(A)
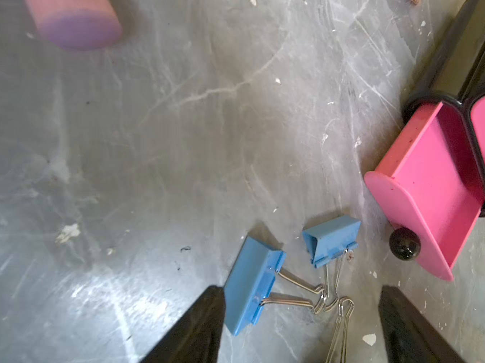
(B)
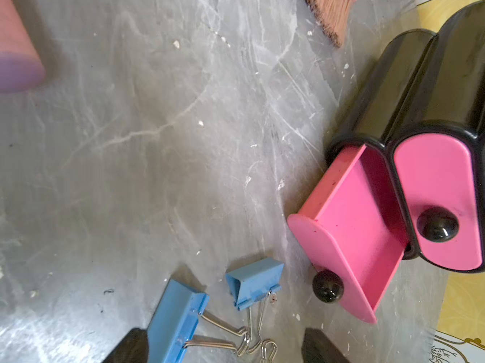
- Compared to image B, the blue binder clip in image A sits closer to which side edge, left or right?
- right
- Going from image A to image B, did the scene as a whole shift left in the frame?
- yes
